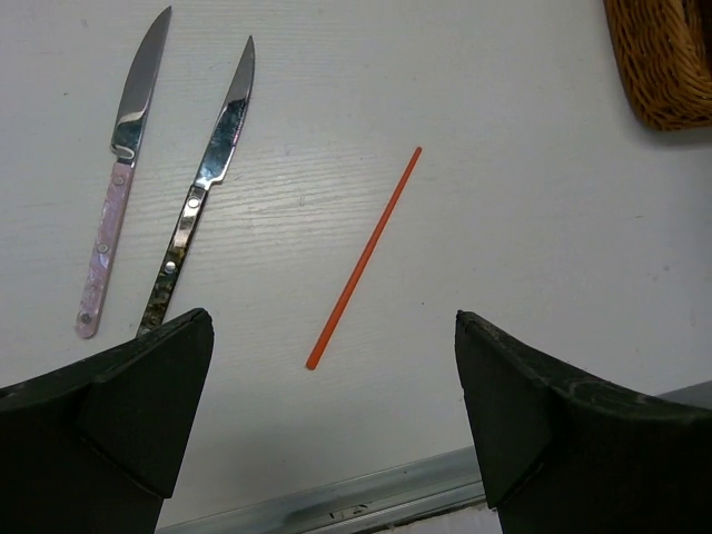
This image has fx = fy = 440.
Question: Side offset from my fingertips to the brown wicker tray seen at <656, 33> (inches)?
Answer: right by 10.1 in

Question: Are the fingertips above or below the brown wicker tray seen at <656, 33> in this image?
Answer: below

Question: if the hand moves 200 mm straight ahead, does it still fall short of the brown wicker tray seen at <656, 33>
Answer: yes

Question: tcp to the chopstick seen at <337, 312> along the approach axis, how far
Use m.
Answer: around 0.095 m

